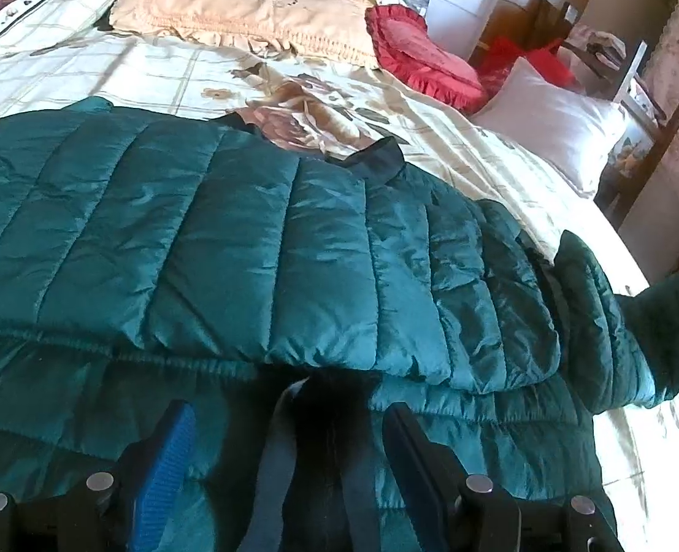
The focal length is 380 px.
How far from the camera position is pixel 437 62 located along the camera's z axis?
0.842 metres

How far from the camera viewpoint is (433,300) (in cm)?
21.1

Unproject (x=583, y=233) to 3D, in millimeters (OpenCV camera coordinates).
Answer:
(416, -83, 543)

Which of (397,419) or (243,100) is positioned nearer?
(397,419)

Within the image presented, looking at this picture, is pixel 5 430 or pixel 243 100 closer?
pixel 5 430

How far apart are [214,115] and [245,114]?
0.033m

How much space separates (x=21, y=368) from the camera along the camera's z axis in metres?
0.112

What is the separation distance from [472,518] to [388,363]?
3.99 inches

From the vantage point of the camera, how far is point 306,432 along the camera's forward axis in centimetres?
14.3

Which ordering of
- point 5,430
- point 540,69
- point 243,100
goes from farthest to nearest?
point 540,69 > point 243,100 > point 5,430

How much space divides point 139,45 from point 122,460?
59.9cm

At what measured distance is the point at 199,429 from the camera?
127 millimetres

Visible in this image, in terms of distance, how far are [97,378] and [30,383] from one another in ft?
0.101

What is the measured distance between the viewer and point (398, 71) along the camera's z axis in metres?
0.837

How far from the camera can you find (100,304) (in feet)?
0.429

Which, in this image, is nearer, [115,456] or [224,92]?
[115,456]

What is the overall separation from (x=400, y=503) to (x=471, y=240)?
0.179 metres

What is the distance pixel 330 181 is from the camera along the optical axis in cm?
22.5

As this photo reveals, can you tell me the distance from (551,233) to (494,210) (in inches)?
8.25

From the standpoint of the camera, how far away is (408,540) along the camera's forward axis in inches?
4.95

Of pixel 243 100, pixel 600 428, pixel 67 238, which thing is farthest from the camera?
pixel 243 100

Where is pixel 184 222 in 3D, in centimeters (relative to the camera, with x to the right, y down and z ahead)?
(-7.1, -2.6, 16.5)

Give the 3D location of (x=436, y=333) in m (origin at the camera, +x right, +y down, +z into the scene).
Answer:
(0.051, 0.029, 0.191)
